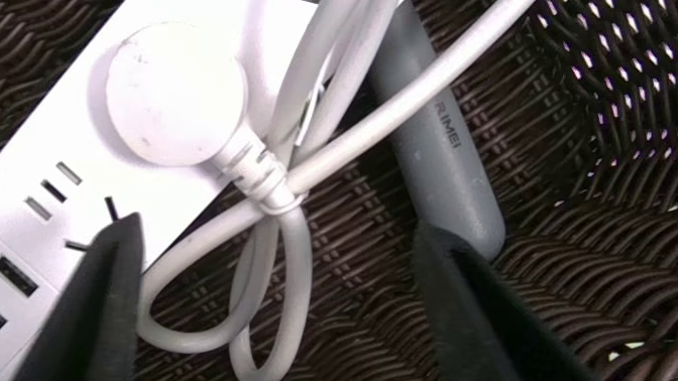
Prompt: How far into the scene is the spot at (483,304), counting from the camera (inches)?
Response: Maybe 4.7in.

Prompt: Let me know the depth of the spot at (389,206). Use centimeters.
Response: It's roughly 22.5cm from the lens.

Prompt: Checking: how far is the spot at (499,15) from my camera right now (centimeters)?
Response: Looks like 16.5cm.

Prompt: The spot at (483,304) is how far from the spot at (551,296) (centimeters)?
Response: I get 6.4cm.

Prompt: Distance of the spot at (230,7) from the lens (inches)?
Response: It's roughly 6.2in from the lens.

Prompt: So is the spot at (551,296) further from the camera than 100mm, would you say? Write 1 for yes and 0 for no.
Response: 1

